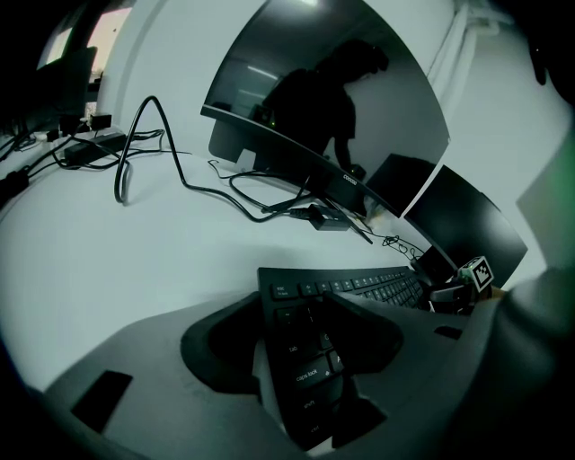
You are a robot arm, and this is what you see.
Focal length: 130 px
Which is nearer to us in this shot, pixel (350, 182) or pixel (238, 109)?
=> Pixel (238, 109)
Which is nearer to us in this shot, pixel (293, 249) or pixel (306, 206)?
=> Pixel (293, 249)
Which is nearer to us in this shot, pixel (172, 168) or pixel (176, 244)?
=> Pixel (176, 244)
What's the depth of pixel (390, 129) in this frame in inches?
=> 8.5 inches
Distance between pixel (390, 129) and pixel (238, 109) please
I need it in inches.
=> 12.0 inches
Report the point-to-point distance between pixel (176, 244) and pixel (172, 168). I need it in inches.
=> 7.1 inches
